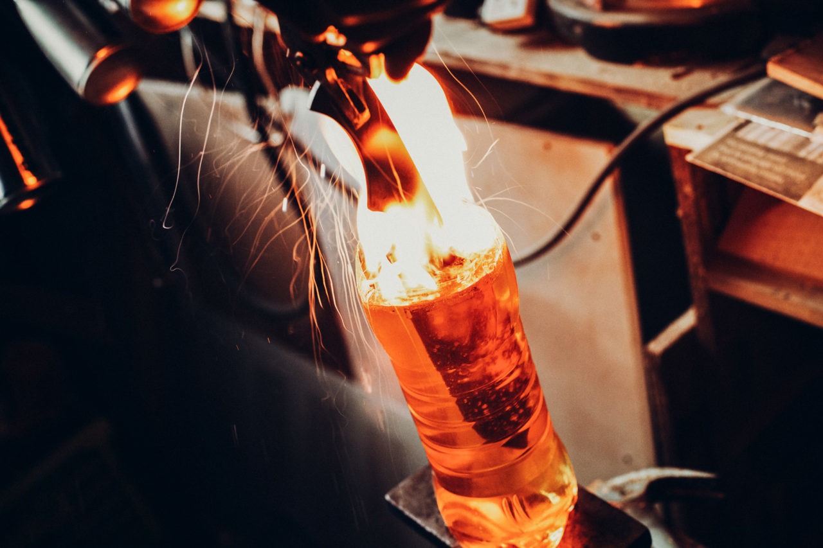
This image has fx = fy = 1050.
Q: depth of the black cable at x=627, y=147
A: 107.2 centimeters, roughly.
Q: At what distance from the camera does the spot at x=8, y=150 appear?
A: It's about 53.6 centimeters away.
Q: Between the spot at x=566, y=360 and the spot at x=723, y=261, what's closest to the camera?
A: The spot at x=723, y=261, by the look of it.
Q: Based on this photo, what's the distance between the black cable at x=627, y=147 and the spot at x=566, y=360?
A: 41.8 centimeters
